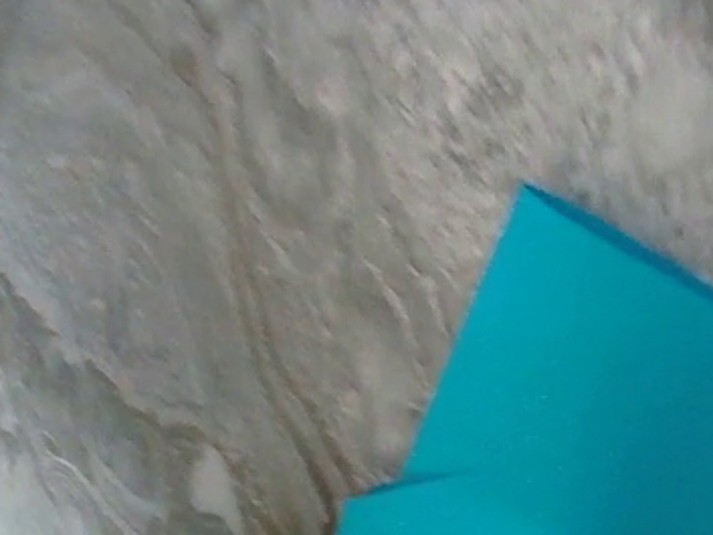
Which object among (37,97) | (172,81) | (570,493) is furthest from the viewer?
(37,97)

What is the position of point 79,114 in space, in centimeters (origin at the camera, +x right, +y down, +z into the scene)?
(-7.0, -3.9, 21.6)

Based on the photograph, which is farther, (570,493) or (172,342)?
(172,342)

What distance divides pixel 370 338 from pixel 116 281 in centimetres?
9.5

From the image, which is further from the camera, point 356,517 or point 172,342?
point 172,342

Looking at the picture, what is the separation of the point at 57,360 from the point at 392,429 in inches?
5.61

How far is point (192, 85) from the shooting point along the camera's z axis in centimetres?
17.3

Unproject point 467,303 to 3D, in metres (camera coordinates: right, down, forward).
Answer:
(0.017, 0.005, 0.117)

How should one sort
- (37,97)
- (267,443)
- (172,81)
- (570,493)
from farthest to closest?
(37,97)
(172,81)
(267,443)
(570,493)

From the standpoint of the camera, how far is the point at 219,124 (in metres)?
0.17

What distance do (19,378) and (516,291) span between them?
8.12 inches

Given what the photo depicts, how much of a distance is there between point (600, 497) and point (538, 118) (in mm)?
51

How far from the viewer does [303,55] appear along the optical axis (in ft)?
0.47

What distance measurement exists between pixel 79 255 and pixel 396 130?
125 mm

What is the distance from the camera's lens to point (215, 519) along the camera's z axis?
0.576 ft

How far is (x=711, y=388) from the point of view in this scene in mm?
86

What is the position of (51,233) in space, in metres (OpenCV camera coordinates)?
(-0.086, -0.009, 0.236)

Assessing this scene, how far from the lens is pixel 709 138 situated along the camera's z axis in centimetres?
8.8

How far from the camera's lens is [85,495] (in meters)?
0.23

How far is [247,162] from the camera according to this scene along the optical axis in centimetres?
15.9

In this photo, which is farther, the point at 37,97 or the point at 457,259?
the point at 37,97

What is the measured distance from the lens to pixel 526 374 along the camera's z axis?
0.11 meters

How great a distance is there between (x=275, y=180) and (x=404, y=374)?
4.7 cm
